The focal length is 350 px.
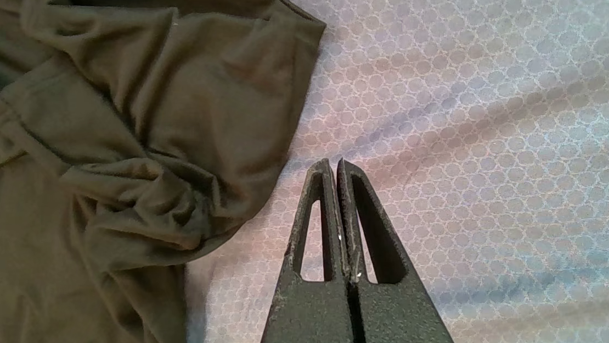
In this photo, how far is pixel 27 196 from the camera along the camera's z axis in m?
0.28

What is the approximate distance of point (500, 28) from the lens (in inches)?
6.44

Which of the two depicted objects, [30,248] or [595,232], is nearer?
[595,232]

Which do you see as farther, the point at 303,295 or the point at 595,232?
the point at 595,232

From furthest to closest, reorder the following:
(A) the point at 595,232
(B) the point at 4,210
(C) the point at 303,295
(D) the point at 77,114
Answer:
1. (B) the point at 4,210
2. (D) the point at 77,114
3. (A) the point at 595,232
4. (C) the point at 303,295

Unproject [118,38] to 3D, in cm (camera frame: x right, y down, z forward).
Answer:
(-11.0, -7.9, 21.0)

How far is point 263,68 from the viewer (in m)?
0.19

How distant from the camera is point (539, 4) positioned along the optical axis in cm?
15.6

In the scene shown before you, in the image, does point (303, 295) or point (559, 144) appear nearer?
point (303, 295)

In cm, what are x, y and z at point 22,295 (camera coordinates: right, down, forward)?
(-24.0, 10.5, 30.0)

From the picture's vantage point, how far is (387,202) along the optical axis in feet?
0.65

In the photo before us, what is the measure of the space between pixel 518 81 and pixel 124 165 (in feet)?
0.70

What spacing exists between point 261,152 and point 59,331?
25.1 centimetres

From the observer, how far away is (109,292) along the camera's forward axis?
238mm

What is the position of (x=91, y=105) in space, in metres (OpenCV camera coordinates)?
(-0.135, -0.042, 0.224)

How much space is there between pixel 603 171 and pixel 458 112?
0.229 ft

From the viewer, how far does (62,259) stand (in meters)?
0.28

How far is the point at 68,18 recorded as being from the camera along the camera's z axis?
20.7 cm

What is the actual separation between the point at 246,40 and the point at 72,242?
20.6 centimetres

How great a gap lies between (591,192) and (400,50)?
0.11 meters

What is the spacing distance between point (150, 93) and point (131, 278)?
0.12 m

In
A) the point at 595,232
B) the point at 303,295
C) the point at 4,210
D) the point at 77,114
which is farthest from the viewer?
the point at 4,210

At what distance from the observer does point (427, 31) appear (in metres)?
0.17
